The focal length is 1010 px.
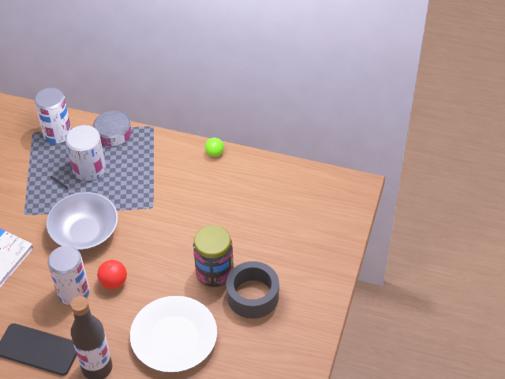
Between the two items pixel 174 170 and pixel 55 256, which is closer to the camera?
pixel 55 256

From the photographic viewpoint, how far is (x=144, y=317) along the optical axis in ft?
6.597

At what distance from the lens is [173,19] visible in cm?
247.2

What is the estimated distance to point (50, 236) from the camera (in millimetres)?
2104

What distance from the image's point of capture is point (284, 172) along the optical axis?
2.255 meters

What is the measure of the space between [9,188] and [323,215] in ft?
2.278

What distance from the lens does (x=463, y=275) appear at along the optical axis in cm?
311.2

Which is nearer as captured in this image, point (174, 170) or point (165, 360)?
point (165, 360)

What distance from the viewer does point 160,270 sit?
82.58 inches

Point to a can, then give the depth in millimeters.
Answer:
(68,274), 1958 millimeters

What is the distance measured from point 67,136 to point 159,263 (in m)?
0.344

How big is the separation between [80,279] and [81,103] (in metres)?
0.945

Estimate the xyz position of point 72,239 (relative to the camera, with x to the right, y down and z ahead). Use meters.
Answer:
(-0.381, 0.106, 2.143)

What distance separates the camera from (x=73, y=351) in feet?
6.472

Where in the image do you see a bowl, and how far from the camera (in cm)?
[82,220], 217.4 cm

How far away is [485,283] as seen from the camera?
10.153ft

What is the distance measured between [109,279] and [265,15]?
751 millimetres

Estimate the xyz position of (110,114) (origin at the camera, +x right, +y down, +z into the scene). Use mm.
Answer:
(-325, -171, 2322)

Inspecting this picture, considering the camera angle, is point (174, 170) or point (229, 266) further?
point (174, 170)
